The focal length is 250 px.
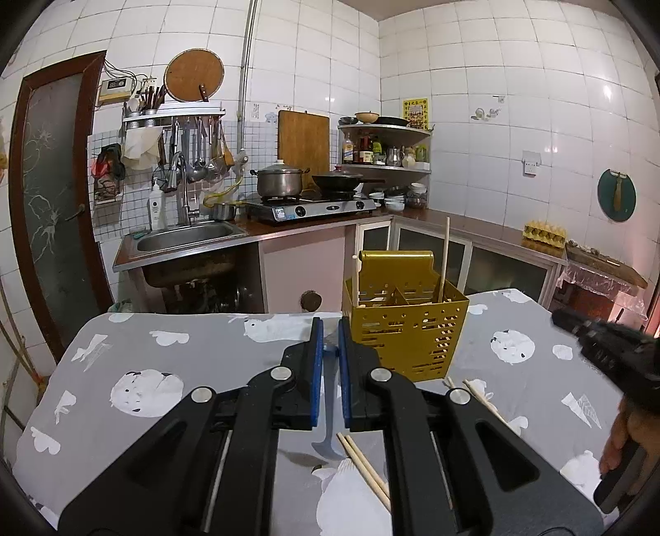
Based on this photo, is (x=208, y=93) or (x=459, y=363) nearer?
(x=459, y=363)

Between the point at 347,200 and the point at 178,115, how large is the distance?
1092 mm

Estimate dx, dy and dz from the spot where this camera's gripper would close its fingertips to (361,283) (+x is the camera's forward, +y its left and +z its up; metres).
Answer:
(0.210, -0.043, 0.007)

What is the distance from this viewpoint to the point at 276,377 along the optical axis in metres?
0.074

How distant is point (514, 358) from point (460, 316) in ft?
0.620

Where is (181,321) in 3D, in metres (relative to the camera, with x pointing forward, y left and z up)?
(0.418, 0.283, -0.112)

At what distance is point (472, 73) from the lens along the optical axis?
1.307 meters

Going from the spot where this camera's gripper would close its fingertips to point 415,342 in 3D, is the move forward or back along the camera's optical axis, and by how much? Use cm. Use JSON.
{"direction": "forward", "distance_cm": 16.1}

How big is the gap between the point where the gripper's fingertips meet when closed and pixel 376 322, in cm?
15.8

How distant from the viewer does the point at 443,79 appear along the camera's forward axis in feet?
4.961

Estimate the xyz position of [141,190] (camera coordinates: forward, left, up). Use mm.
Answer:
(1073, 1033, 396)

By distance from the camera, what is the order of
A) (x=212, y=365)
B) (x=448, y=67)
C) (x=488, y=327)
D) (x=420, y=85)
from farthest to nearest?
(x=420, y=85) > (x=448, y=67) > (x=488, y=327) > (x=212, y=365)

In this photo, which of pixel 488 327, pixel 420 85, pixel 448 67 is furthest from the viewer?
pixel 420 85

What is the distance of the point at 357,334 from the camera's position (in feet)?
0.917

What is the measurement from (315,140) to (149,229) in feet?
4.137

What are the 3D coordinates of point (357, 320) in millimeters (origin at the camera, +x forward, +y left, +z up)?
(273, -30, -64)

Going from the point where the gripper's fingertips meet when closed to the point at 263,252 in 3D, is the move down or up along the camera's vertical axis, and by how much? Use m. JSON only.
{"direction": "up", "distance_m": 0.079}

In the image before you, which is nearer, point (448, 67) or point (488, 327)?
point (488, 327)

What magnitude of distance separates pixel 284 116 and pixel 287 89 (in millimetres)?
222

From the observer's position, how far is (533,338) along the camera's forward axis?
374mm

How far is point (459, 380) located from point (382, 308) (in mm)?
184

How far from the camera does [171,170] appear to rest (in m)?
0.923

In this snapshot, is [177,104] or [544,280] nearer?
[544,280]

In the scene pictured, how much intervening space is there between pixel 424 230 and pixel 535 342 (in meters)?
1.142

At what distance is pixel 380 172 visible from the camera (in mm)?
2051

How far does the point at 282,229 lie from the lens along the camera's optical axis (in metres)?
1.120

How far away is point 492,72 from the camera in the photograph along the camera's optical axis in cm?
119.2
